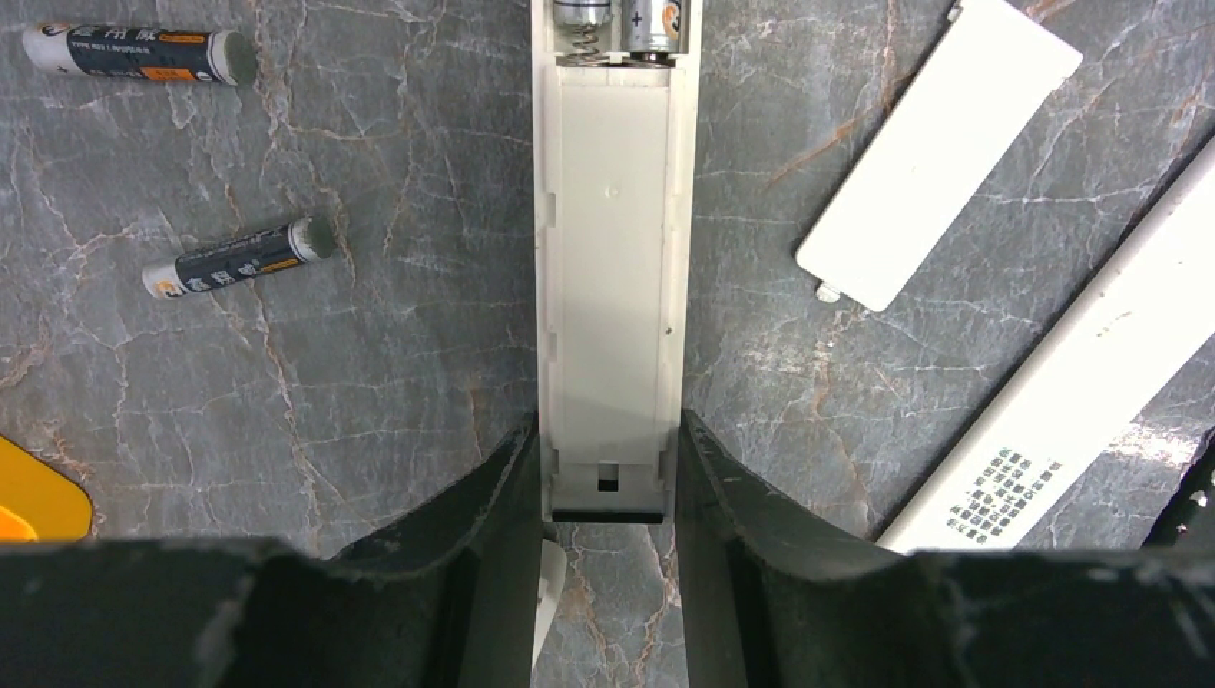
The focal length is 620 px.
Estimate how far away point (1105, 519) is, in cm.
15.3
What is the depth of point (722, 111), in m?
0.128
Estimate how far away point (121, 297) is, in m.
0.150
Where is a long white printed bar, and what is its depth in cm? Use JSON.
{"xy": [997, 65], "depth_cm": 11.9}
